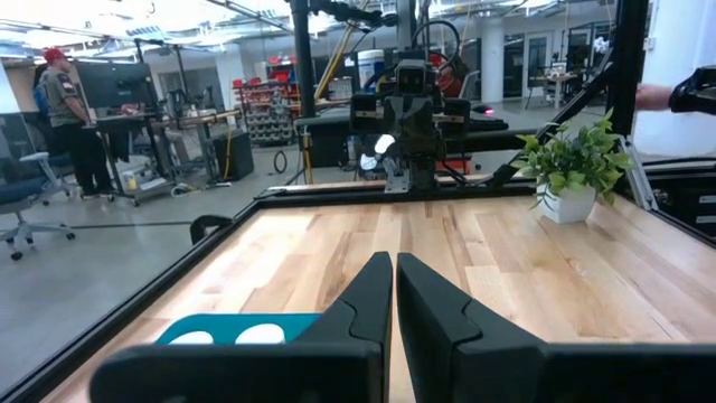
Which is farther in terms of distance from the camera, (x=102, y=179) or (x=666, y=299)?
(x=102, y=179)

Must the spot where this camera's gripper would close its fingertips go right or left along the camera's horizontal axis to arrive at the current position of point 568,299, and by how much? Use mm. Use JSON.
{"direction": "right", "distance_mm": 181}

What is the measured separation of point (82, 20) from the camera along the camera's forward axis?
11.630ft

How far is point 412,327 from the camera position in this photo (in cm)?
8.2

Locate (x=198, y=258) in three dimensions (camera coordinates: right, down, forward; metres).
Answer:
(-0.216, 0.070, 0.479)

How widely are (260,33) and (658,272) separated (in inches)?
168.84

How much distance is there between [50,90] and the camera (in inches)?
115.27

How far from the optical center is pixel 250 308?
14.65 inches

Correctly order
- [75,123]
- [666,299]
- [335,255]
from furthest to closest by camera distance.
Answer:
[75,123] → [335,255] → [666,299]

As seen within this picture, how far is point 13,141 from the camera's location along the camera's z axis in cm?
304.7

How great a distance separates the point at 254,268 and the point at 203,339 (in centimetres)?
11.8

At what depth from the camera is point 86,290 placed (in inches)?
70.71

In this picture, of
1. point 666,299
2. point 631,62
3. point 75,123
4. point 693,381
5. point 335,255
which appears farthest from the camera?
point 75,123

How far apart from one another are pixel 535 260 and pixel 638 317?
0.351ft

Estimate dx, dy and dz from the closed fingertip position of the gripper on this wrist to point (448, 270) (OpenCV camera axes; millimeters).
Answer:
(84, 52, 284)

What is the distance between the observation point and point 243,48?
3.971 meters

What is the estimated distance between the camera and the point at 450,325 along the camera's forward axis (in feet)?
0.209

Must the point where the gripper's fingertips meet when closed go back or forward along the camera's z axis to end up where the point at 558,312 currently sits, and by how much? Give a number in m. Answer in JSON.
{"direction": "forward", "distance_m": 0.208}

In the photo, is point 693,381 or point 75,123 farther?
point 75,123

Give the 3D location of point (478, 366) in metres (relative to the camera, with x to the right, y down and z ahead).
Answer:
(0.016, 0.022, 0.050)

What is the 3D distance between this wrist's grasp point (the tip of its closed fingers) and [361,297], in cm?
3.6

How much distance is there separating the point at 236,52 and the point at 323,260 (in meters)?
4.158

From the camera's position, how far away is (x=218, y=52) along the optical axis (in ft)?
12.882

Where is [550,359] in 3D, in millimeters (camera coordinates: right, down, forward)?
(18, 15, 35)

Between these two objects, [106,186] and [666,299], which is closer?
[666,299]

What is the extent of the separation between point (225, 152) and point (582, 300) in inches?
136.31

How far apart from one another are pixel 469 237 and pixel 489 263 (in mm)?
60
